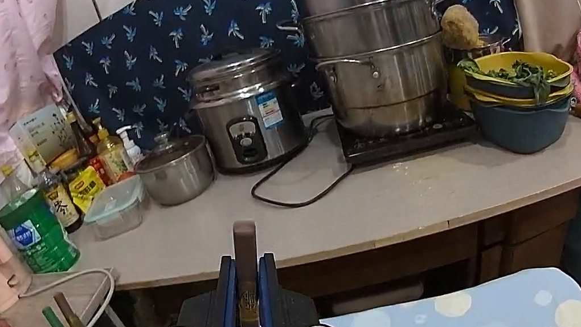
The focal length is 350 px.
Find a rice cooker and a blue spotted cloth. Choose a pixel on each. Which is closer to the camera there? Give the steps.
Rice cooker: pixel (244, 101), depth ≈ 73.9 cm
Blue spotted cloth: pixel (126, 68), depth ≈ 103.6 cm
Comparison: 73.9 < 103.6
Closer to the camera: rice cooker
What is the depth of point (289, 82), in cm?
78.9
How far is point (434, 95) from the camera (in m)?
0.604
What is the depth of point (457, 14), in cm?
61.5
